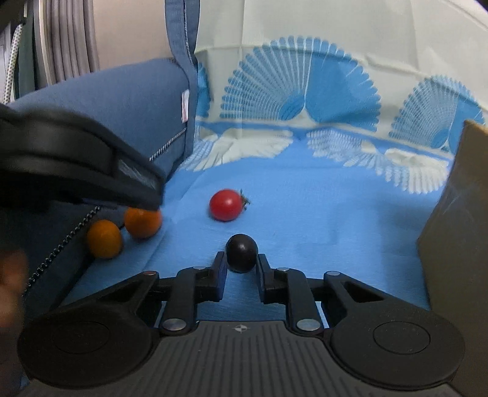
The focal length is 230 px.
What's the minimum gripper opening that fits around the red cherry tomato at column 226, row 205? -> Approximately 3.8 centimeters.
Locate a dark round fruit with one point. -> column 242, row 253
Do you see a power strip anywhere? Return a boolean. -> False
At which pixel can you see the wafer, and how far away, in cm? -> No wafer in view, so I can't say.
